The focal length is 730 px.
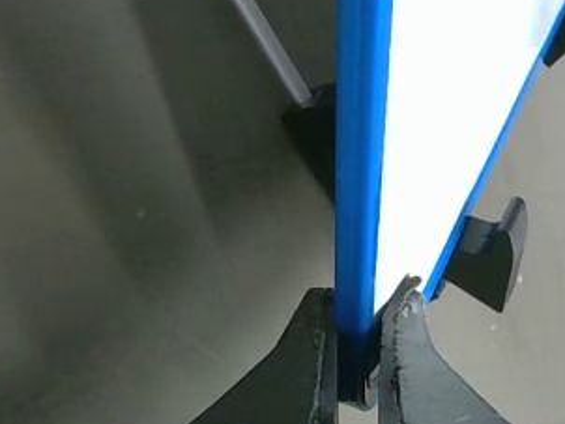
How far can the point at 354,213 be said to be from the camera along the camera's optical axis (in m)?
0.111

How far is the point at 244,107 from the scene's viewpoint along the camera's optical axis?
175 mm

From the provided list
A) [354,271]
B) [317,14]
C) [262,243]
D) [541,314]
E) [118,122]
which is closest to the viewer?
[354,271]

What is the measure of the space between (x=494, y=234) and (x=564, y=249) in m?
0.130

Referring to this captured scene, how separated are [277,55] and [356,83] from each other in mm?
89

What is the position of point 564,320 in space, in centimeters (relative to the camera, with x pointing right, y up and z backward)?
(11.6, -4.5, -29.1)

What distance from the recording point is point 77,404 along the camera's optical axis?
13.4 centimetres

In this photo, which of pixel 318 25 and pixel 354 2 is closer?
pixel 354 2

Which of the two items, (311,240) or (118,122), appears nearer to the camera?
(118,122)

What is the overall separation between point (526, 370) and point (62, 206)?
189 millimetres

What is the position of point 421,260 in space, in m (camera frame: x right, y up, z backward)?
(0.029, -0.010, -0.151)

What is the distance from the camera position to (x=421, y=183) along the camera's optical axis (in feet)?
0.453

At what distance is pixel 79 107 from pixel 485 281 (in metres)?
0.114

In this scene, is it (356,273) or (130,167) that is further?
(130,167)

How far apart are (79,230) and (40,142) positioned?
1.7 centimetres

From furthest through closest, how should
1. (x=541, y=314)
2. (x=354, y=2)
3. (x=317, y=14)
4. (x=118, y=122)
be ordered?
(x=541, y=314), (x=317, y=14), (x=118, y=122), (x=354, y=2)

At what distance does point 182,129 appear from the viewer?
160 millimetres

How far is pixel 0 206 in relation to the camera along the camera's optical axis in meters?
0.129

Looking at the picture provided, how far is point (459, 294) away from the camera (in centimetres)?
23.4

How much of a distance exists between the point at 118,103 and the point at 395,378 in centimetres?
8.3

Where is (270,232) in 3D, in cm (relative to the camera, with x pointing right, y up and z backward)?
(-0.3, -0.5, -17.5)

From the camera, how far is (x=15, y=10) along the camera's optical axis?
0.136 metres

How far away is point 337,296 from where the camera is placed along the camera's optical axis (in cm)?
11.9
